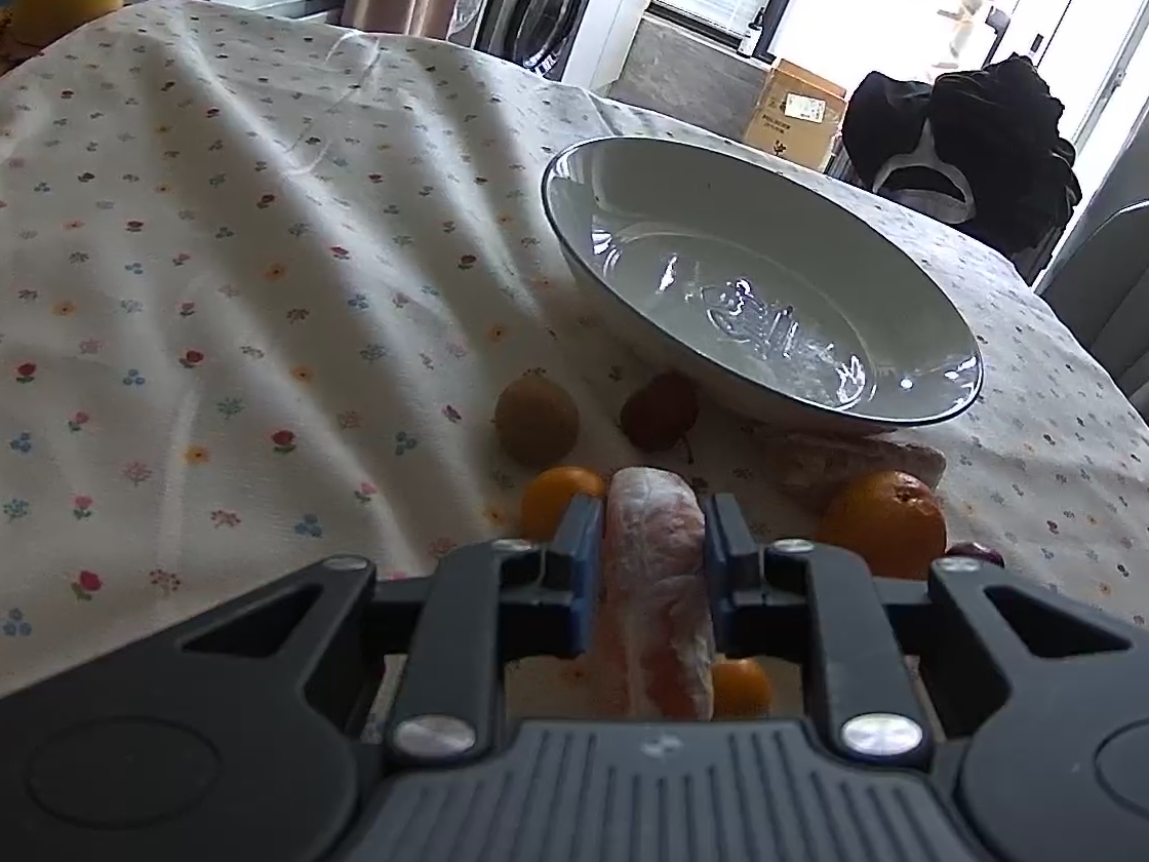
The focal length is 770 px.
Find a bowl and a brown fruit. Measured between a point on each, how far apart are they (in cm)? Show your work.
Bowl: at (716, 264), depth ≈ 35.9 cm
Brown fruit: at (533, 417), depth ≈ 22.0 cm
Gap in the image plane ≈ 8.6 cm
Depth gap = 35.9 - 22.0 = 13.9 cm
Distance = √(gap in the image plane² + depth gap²) = √(8.6² + 13.9²) = 16.3 cm
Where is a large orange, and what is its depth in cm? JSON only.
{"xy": [886, 514], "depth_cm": 21.8}
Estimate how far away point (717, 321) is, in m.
0.32
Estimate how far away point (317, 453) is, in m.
0.19
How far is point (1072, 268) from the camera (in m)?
1.11
